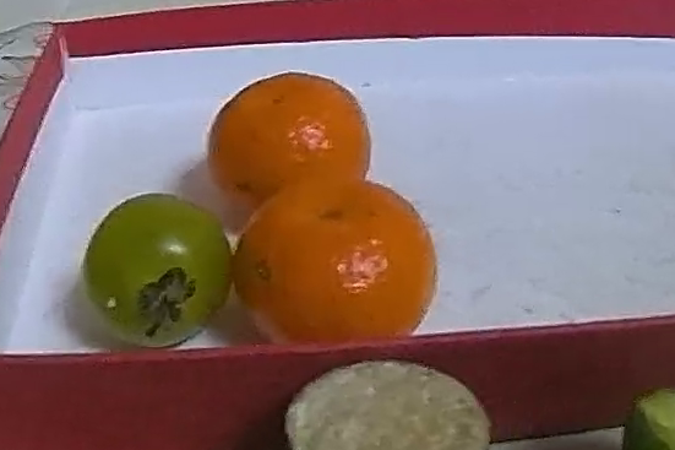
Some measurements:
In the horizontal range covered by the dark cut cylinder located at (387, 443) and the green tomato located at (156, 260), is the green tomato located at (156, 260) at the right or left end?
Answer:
left
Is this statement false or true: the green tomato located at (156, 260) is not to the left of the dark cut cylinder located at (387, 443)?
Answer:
false
